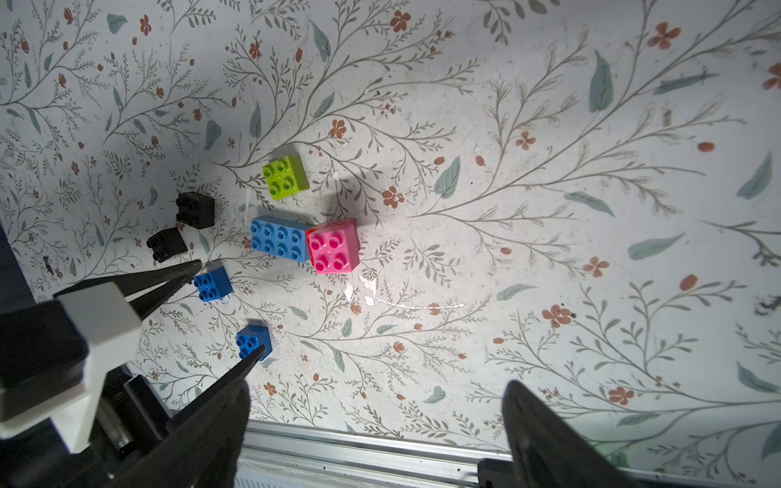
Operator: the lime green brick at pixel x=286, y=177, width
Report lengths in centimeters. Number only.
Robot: 3.7
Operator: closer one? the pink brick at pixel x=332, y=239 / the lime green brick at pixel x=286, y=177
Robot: pink brick
